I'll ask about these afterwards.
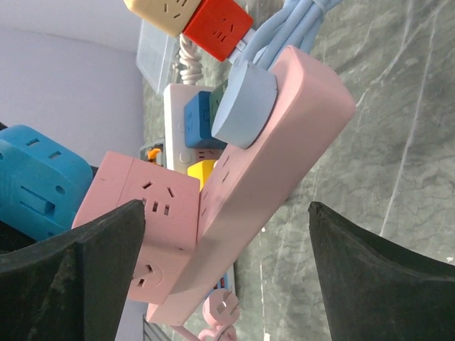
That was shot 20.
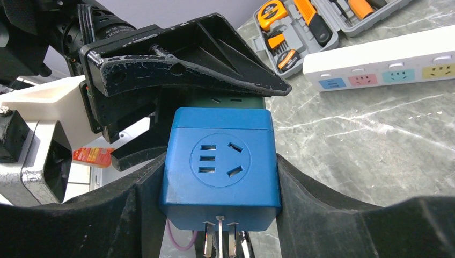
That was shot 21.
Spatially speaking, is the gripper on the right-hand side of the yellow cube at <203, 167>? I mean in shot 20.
yes
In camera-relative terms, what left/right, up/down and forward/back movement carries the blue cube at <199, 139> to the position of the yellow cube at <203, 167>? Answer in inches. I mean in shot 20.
0.2 to the right, then 1.3 down, then 0.4 back
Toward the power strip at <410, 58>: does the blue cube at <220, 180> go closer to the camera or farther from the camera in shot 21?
farther
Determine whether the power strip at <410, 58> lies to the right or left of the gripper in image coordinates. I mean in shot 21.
right
